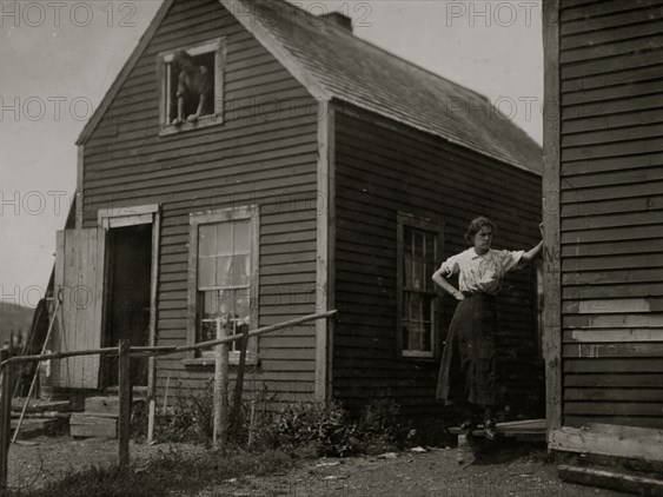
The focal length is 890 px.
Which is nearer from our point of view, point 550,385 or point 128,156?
point 550,385

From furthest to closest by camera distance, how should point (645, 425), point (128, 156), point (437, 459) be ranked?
point (128, 156) > point (437, 459) > point (645, 425)

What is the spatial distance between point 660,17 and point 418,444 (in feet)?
21.3

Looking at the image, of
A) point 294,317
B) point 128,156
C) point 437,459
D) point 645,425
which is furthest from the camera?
point 128,156

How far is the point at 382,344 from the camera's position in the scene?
12145 millimetres

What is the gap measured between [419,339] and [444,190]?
2.36m

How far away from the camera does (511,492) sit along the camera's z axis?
23.3 ft

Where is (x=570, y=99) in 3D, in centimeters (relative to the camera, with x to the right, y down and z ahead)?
(218, -136, 811)

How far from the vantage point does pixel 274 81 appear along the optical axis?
1212 centimetres

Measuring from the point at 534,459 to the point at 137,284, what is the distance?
7830 millimetres

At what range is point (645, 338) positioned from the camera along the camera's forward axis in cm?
758

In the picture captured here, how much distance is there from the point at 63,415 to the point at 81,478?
18.0 ft

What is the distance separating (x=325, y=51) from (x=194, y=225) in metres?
3.63

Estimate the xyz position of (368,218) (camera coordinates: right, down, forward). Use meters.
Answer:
(0.50, -0.41, 12.03)

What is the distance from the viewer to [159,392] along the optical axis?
41.9ft

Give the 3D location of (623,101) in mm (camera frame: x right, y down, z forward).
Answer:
(2585, -1298, 7863)

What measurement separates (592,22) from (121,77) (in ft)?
27.0

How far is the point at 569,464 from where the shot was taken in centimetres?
739

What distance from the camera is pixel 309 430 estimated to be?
1039cm

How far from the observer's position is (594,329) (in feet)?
25.7

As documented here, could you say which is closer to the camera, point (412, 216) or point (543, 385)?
point (412, 216)

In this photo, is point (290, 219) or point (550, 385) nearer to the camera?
point (550, 385)

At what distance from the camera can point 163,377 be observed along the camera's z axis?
42.0 feet
